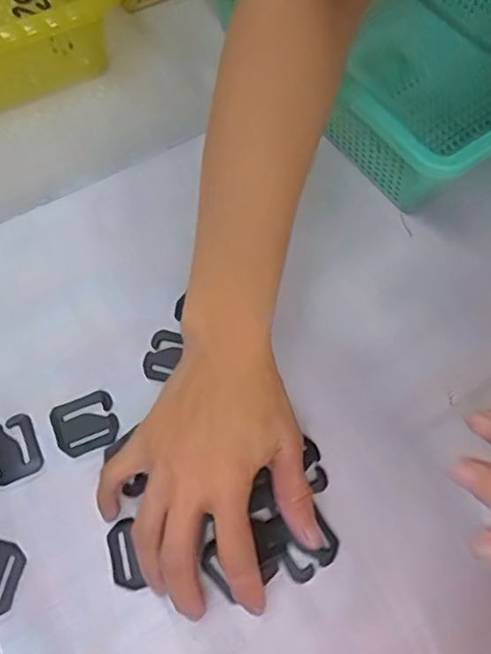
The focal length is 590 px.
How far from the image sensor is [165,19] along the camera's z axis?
527mm

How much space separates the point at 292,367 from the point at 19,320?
7.61 inches

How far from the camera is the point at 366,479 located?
0.37 metres

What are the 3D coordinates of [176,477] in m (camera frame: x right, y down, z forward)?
(-0.035, 0.076, 0.316)

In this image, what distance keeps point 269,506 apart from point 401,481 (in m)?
0.08

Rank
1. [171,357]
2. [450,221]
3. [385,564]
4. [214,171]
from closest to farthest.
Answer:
1. [214,171]
2. [385,564]
3. [171,357]
4. [450,221]

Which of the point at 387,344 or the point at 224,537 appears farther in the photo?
the point at 387,344

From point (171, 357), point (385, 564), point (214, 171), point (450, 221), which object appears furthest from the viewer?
point (450, 221)

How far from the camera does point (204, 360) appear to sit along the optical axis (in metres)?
0.32

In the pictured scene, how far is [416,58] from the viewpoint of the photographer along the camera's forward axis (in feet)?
1.62

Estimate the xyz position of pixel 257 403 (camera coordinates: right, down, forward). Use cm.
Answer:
(0.7, 4.0, 32.2)

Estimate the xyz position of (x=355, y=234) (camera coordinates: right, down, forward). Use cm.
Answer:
(8.3, -7.0, 43.1)

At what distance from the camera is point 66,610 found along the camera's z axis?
35.2cm

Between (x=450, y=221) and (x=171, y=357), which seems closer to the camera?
(x=171, y=357)

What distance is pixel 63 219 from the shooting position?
452mm

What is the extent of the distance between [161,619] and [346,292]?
0.23 meters

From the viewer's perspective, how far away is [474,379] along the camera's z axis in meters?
0.40

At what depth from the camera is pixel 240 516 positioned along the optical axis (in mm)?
315

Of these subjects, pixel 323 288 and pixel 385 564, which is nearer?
pixel 385 564

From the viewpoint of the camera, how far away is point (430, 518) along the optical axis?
360 mm

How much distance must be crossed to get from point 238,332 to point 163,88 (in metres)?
0.29

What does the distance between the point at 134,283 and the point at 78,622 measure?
21.3 cm

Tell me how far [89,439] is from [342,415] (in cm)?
16.3
